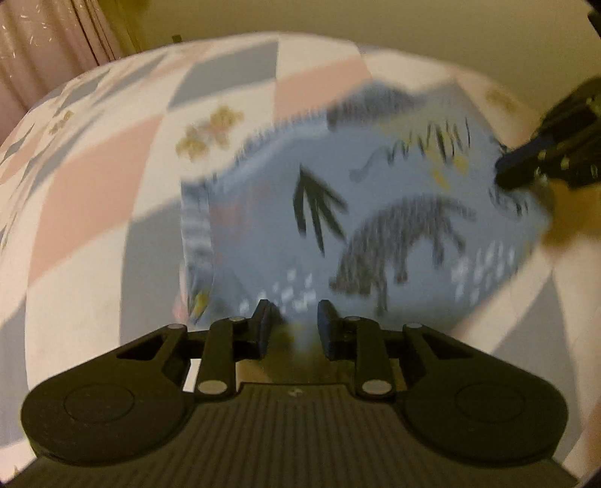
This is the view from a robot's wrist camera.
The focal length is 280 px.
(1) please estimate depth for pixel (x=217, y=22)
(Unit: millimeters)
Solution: 1137 mm
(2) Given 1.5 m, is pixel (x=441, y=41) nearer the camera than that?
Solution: Yes
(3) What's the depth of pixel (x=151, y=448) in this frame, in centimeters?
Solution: 4.0 cm
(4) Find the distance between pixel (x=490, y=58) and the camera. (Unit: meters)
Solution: 0.789 m
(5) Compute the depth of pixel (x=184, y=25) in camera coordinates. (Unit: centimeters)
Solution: 118.8 cm
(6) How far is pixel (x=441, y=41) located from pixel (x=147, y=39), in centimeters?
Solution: 172.5 cm
